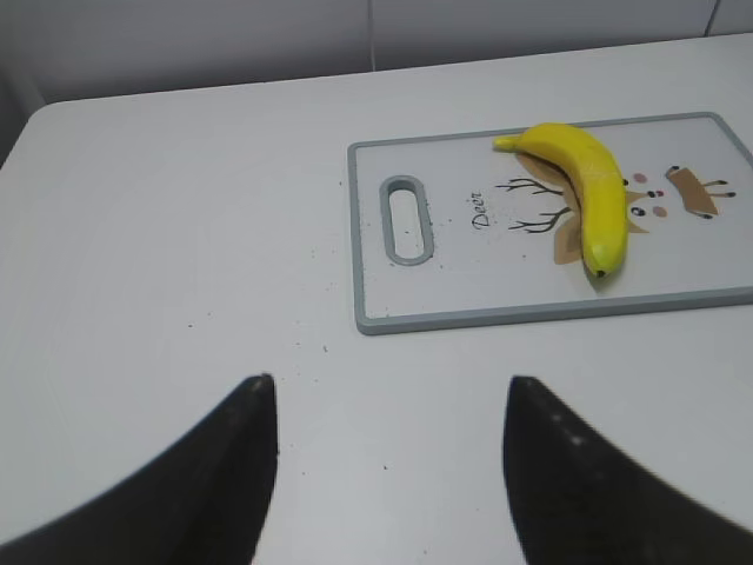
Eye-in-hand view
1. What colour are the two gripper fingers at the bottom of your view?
Black
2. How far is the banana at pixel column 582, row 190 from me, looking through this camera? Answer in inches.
18.4 inches
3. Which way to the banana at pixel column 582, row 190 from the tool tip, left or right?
Right
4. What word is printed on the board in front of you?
The word "Deer" is printed on it.
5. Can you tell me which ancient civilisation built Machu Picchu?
Machu Picchu was built by the Inca in what is now Peru.
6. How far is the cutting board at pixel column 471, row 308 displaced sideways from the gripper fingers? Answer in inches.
Right: 2.6 inches
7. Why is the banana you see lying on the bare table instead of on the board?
The banana is actually lying on the board, not on the bare table.
